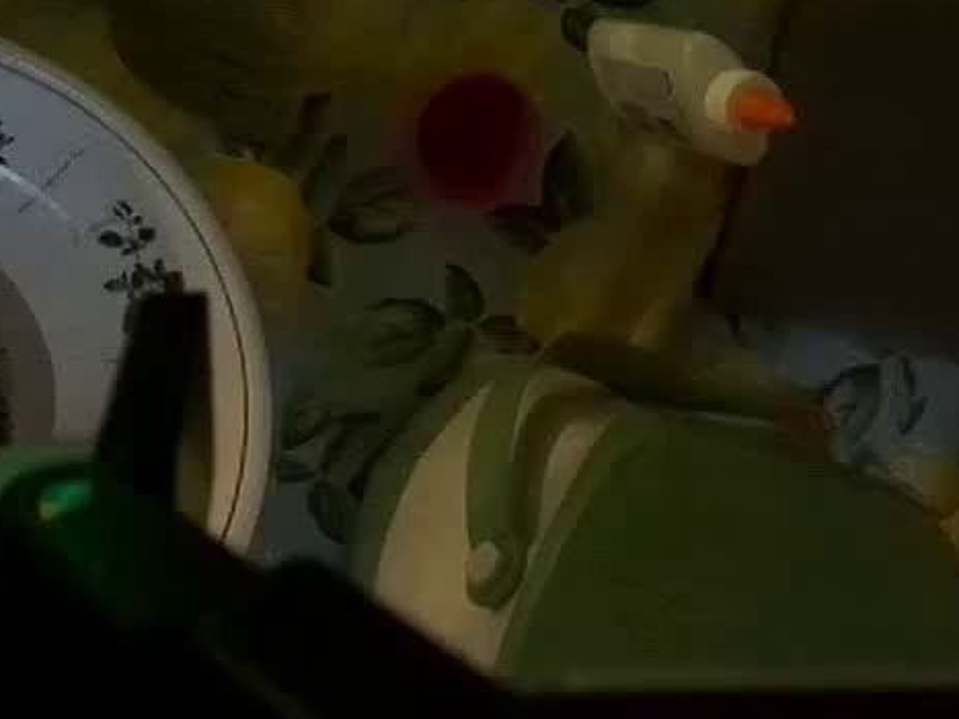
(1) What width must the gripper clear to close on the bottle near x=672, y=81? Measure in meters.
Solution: 0.04 meters
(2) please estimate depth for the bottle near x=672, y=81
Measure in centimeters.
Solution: 64 centimeters
